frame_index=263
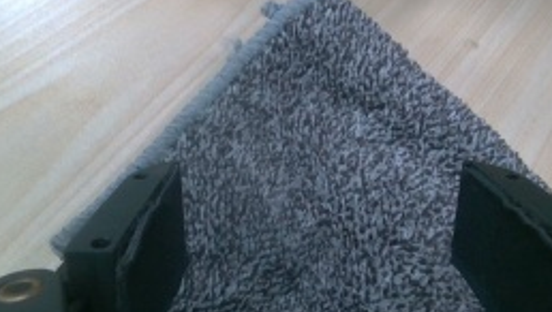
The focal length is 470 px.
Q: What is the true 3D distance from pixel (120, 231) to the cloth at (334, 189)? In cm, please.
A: 6.9 cm
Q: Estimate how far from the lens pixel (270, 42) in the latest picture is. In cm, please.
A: 14.2 cm
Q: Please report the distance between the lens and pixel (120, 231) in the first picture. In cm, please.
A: 7.2 cm
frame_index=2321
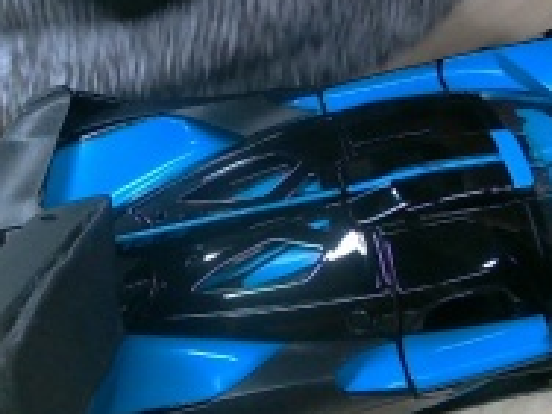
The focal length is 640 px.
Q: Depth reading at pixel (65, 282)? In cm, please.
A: 7.3 cm
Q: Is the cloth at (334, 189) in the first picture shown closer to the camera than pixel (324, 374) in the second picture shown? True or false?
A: False
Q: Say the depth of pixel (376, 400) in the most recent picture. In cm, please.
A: 10.1 cm
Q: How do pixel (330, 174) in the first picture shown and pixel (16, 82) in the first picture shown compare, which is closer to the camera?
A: Pixel (330, 174) in the first picture shown
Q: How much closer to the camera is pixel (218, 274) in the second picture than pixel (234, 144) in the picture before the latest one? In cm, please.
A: 2.8 cm
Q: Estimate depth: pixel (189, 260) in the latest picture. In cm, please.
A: 10.3 cm
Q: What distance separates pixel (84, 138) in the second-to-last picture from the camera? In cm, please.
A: 15.6 cm
